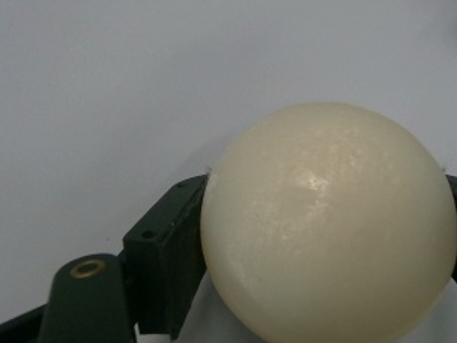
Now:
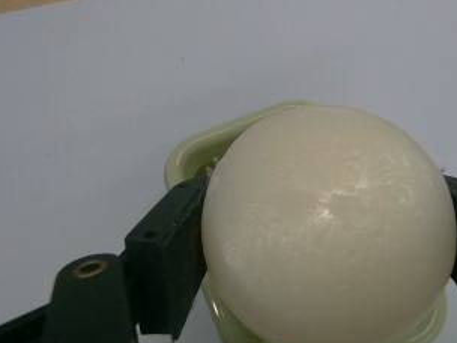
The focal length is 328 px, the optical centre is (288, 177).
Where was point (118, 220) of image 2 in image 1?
out of view
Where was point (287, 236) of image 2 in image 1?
moved
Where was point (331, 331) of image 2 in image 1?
moved
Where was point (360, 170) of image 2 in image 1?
moved
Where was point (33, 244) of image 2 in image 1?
out of view
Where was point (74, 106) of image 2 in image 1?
out of view
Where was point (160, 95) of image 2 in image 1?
out of view
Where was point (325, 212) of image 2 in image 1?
moved
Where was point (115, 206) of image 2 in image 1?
out of view
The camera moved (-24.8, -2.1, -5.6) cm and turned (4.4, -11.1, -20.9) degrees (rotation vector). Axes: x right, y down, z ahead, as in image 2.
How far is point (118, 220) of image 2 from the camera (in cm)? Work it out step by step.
Same point in image 1: out of view, so can't triangulate
Estimated depth ≈ 16.6 cm
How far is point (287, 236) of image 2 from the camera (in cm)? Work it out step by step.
Same point in image 1: it moved, so can't triangulate
Estimated depth ≈ 6.5 cm
